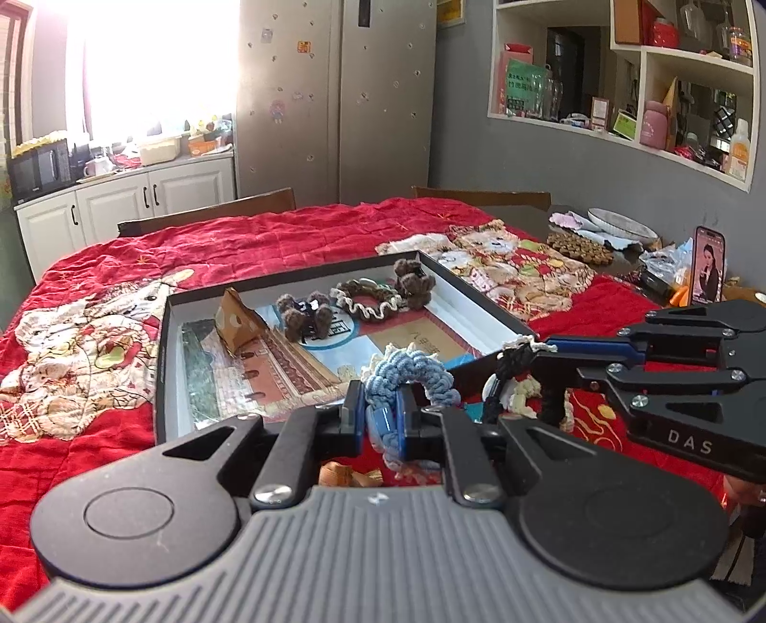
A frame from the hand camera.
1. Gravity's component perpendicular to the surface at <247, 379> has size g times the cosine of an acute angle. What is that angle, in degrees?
1
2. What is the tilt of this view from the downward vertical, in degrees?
57
